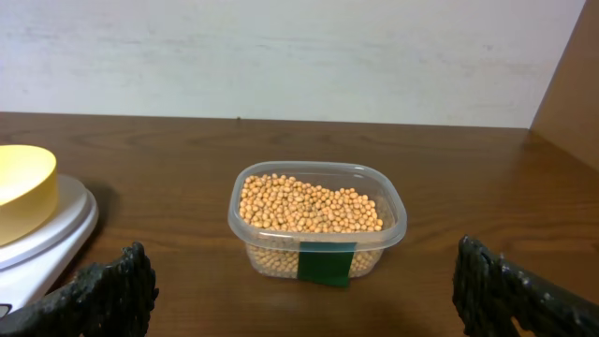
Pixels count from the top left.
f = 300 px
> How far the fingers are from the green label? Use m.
0.183 meters
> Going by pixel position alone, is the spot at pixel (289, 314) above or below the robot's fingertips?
below
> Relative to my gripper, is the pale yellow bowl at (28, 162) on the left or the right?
left
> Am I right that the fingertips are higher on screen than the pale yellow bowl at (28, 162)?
no
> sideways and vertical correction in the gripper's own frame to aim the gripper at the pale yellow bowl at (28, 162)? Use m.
left 0.271 meters / down 0.050 meters
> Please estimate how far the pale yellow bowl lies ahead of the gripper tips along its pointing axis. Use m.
0.203 meters
